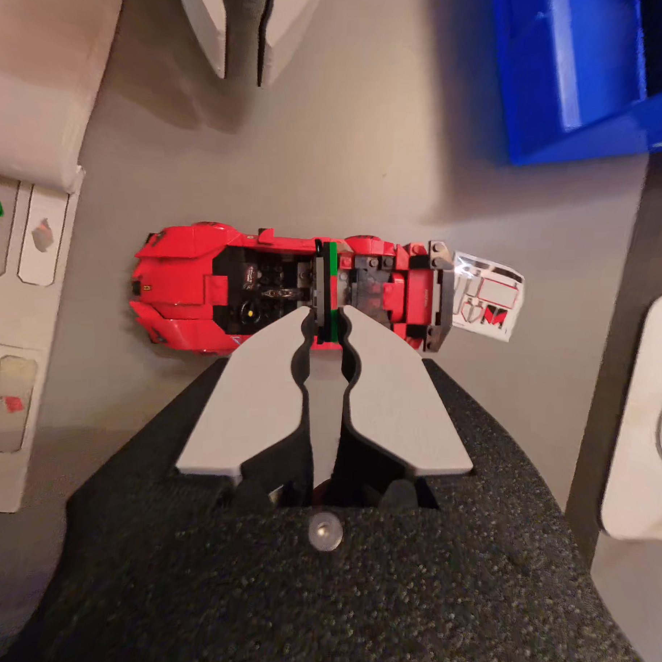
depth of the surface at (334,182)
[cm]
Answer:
About 19.2 centimeters from the camera.
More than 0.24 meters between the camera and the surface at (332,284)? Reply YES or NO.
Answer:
NO
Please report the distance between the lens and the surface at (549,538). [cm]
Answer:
Somewhere near 5.3 centimeters.
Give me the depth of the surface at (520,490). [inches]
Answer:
The depth is 2.4 inches.
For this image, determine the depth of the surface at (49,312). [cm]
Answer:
It's roughly 16.2 centimeters from the lens.
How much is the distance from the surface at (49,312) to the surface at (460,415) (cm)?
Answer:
21.1 centimeters or so.
